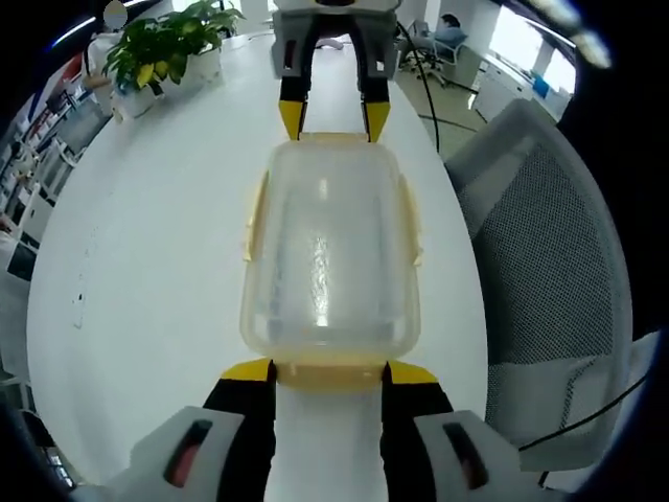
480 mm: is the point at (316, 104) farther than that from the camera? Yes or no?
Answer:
No
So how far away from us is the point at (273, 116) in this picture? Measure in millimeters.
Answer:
Approx. 316 mm
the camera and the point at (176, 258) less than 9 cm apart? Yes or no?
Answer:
No
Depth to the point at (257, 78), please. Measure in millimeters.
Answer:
Approx. 396 mm
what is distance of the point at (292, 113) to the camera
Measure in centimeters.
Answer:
Approx. 15.4 cm
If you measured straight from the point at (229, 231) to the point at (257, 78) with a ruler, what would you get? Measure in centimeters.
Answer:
Approx. 45.7 cm
